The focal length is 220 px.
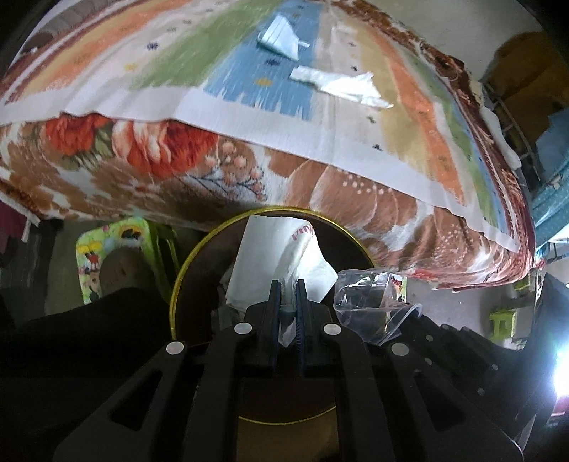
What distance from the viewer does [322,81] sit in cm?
22.1

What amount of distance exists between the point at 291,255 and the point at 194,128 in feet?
0.464

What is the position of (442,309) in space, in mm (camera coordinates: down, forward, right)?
(416, 949, 867)

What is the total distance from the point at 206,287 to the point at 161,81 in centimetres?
23.5

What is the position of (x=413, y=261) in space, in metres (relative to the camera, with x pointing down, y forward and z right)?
(0.047, 0.335, 0.217)

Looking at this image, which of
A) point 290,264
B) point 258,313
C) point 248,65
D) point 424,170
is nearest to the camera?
point 258,313

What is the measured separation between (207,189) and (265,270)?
119 mm

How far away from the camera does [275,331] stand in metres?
0.077

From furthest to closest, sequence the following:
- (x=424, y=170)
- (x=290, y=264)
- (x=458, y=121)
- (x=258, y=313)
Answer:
1. (x=458, y=121)
2. (x=424, y=170)
3. (x=290, y=264)
4. (x=258, y=313)

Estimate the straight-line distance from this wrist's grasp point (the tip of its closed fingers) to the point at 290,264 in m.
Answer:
0.018

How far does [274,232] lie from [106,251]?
0.447 meters

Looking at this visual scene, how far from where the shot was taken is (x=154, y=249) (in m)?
0.414

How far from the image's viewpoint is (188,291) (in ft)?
0.628

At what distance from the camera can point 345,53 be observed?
315mm

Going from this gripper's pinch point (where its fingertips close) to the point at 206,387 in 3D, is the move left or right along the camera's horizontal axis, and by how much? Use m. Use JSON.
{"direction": "left", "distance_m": 0.021}

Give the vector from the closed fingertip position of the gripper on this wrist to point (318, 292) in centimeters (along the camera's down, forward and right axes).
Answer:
(0.4, 1.2, 2.1)

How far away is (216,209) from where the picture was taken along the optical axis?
243mm

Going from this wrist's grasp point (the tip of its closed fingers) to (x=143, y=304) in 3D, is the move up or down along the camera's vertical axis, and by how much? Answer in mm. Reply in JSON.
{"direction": "down", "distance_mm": 68}

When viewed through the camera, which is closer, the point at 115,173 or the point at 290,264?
the point at 290,264

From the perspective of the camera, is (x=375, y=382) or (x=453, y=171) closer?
(x=375, y=382)

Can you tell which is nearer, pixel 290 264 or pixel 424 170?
pixel 290 264

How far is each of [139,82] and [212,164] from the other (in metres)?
0.148

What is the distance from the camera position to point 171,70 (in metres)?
0.173

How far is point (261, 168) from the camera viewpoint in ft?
0.644

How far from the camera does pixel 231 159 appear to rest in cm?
18.8

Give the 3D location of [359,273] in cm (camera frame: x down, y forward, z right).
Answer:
(2.8, 15.1, 5.2)

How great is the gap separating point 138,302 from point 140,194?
0.505 feet
